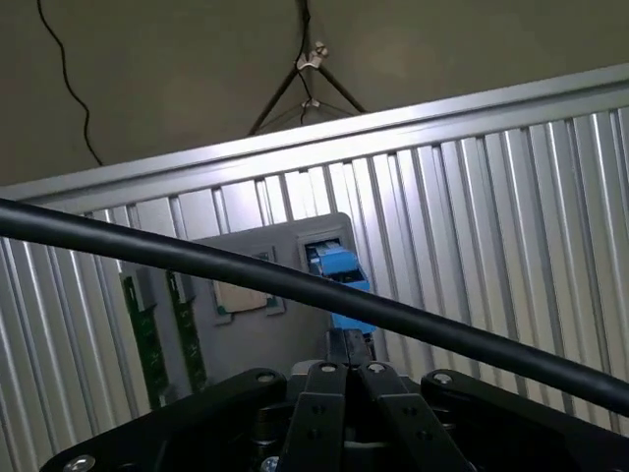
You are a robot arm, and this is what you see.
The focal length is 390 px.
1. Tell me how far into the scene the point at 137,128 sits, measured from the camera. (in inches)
About 46.7 in
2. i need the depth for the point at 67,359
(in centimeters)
About 35.5 cm
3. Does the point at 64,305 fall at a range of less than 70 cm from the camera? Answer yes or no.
Yes
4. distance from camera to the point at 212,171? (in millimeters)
About 346 mm
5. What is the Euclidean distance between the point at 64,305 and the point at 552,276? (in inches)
About 17.7 in
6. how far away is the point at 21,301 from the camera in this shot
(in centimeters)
About 35.2 cm
